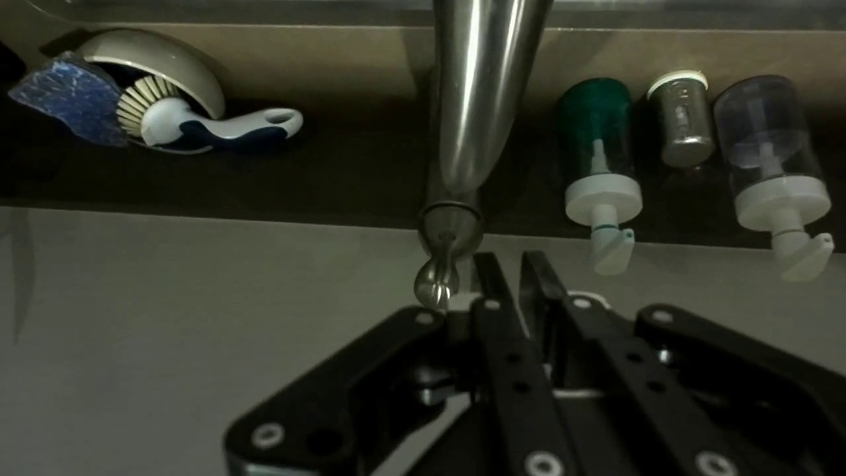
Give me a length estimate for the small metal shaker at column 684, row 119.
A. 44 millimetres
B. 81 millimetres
B
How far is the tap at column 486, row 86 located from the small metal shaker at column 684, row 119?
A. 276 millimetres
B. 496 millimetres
A
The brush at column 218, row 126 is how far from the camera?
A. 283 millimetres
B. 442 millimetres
B
